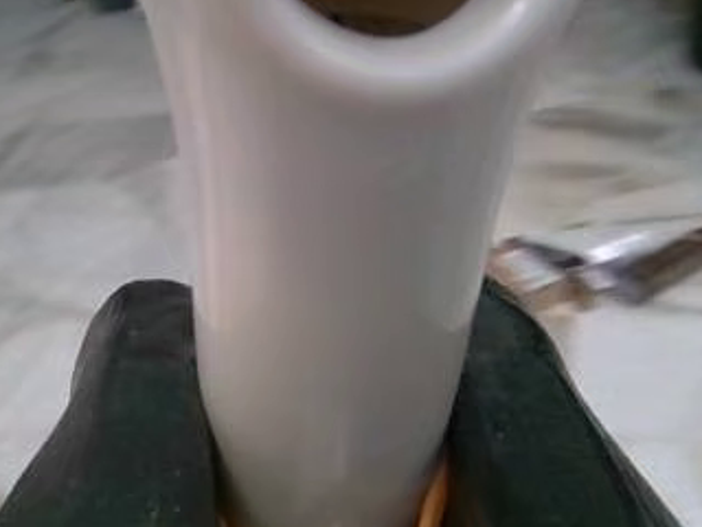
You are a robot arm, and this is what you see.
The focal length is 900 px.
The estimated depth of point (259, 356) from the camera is 6.2 centimeters.
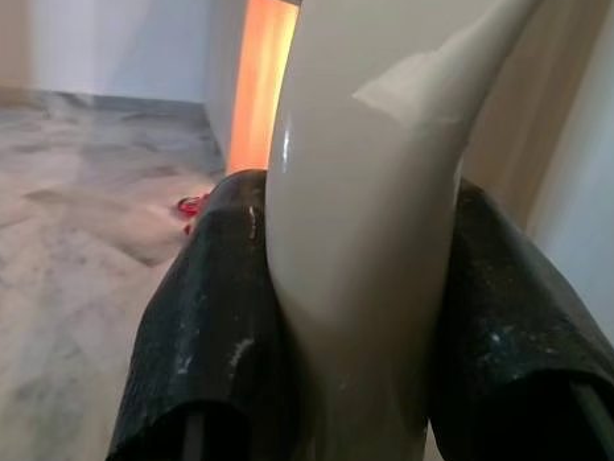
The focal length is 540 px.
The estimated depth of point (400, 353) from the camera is 6.3 centimeters.
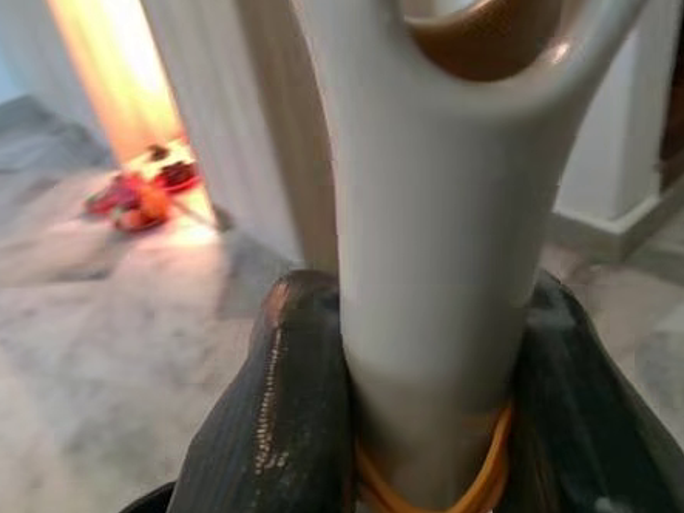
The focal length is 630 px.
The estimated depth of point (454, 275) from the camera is 5.9 centimeters.
